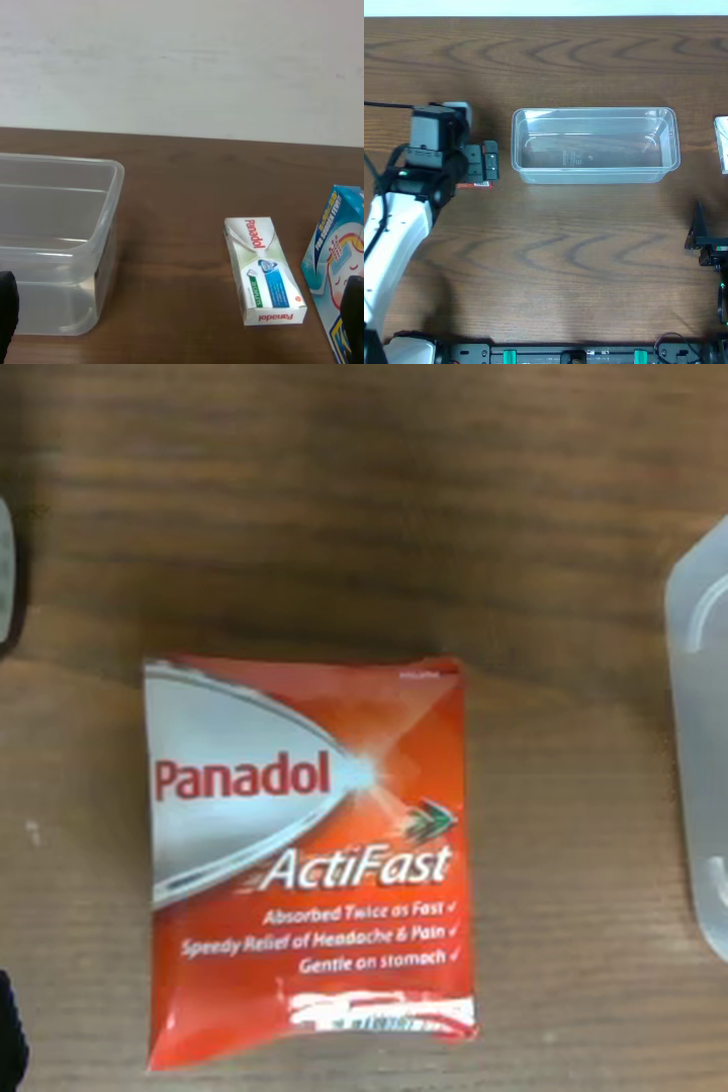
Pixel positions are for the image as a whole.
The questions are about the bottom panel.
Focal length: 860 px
Q: I'm curious how wide the red Panadol ActiFast packet @ (313,854) is. Roughly is fine.
A: 6 centimeters.
